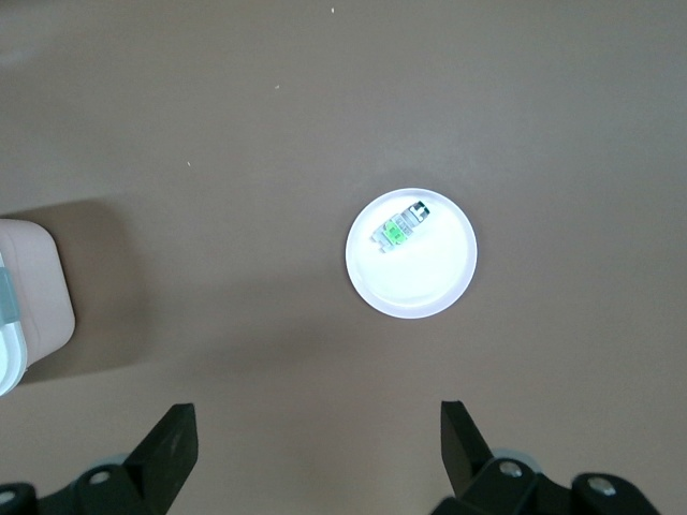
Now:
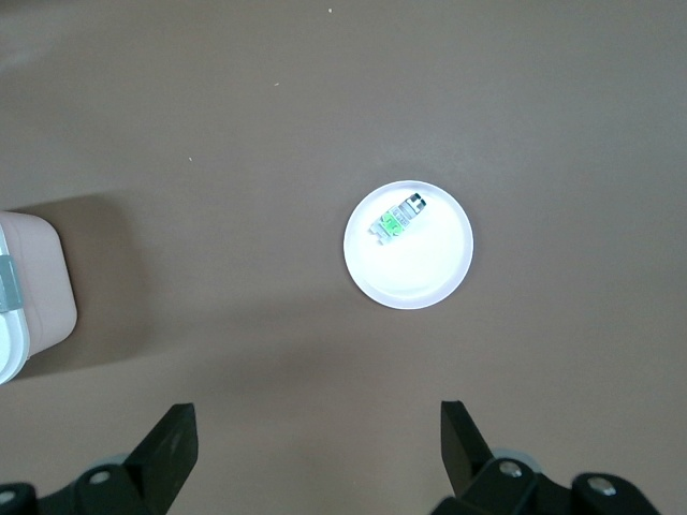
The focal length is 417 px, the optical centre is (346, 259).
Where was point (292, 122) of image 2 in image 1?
[293, 127]
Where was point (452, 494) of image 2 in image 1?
on the gripper
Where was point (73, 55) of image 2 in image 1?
[66, 55]
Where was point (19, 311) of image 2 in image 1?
[16, 324]
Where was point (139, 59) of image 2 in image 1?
[134, 60]
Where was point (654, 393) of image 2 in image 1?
[655, 401]
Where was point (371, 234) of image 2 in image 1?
[374, 242]
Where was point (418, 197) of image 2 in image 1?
[421, 206]
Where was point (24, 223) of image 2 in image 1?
[19, 231]
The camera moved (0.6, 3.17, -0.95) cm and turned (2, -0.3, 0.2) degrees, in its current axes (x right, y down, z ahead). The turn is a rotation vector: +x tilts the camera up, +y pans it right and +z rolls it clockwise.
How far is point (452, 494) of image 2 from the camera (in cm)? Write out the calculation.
Match in image 1: it moves with the camera, so can't triangulate
Depth ≈ 63.3 cm
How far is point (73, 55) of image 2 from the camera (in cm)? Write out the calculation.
Match in image 1: (66, 55)
Lens distortion: small
Corrected for the turn = (66, 55) rotated by (-2, 0.3, -0.2) degrees = (73, 74)
Parallax in y = 74 − 55 = 19 px
Pixels from centre = 74 − 259 = -185 px
Depth = (focal length × move down − pixels from centre × move ahead) / parallax = (417 × 3.17 − (-185) × (-0.95)) / 19 = (1321.89 − 175.75) / 19 = 1146.14 / 19 = 60.3 cm
